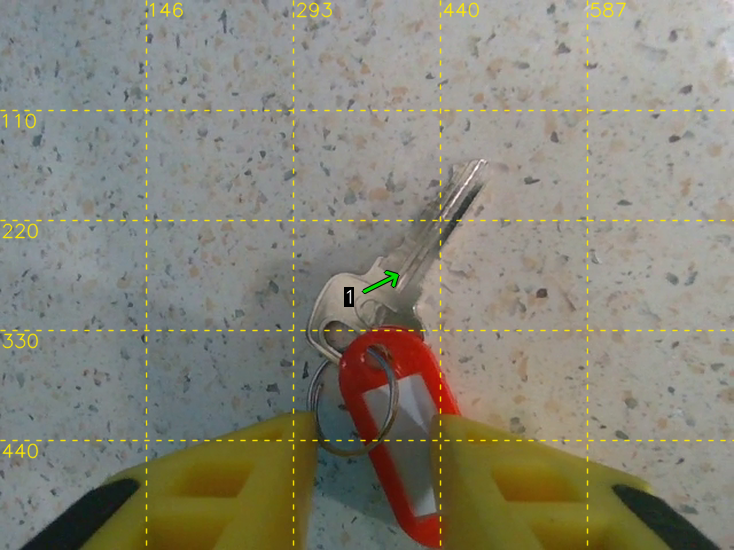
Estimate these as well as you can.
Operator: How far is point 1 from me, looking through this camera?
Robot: 0.096m
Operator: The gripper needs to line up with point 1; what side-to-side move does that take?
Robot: 0.005m to the right
